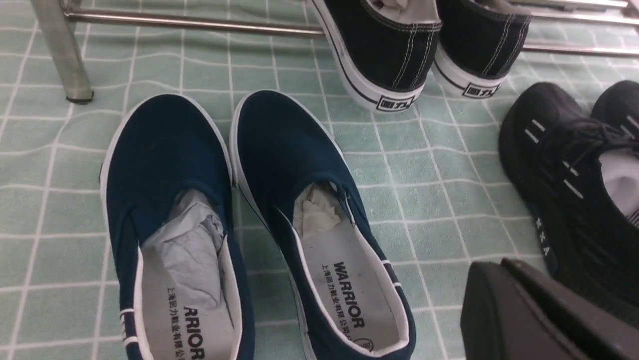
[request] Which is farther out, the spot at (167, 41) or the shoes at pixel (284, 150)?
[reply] spot at (167, 41)
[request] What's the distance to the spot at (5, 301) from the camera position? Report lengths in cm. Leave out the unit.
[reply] 30.2
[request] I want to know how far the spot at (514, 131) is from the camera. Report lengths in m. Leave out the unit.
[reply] 0.469
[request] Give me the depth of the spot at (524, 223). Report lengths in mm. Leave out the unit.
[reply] 431
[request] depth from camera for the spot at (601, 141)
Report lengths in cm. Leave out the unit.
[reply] 37.9
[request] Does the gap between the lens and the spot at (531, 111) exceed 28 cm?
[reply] Yes
